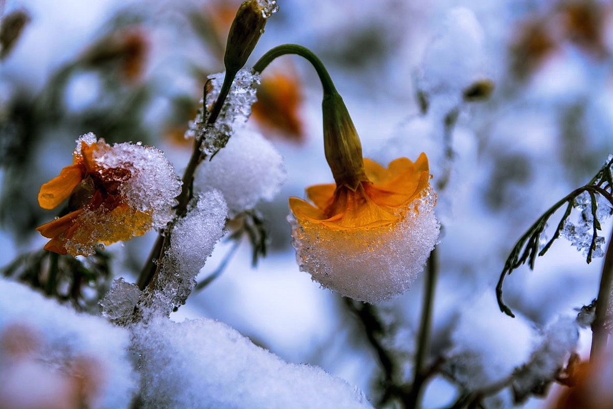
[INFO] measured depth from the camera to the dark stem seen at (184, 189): 13 cm
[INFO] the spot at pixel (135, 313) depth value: 12 cm
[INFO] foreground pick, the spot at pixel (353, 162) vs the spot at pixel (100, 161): the spot at pixel (100, 161)
